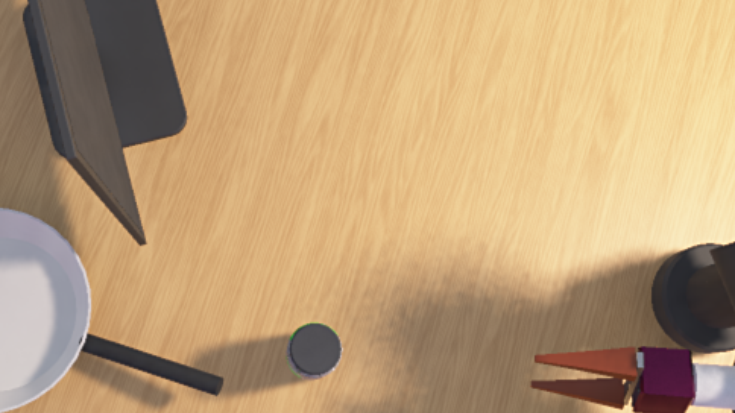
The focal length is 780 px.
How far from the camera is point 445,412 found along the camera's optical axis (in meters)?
0.935

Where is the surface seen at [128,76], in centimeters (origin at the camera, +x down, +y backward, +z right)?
(-16.4, -98.4, -30.4)

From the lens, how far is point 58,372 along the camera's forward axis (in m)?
0.860

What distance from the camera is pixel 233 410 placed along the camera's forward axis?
0.905 meters

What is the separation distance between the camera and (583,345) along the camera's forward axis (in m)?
0.976

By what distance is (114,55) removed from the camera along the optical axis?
98.9 centimetres

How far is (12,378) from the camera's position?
0.881 meters

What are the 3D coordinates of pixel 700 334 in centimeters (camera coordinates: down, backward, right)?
(15.7, -96.0, 40.4)

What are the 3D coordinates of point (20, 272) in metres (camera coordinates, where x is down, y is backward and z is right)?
(0.079, -0.913, -0.420)

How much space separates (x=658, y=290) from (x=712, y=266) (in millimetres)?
70

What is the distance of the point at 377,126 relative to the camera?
101.6 centimetres

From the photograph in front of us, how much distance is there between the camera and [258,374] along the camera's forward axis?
92.0 cm

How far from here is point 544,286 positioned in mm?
989
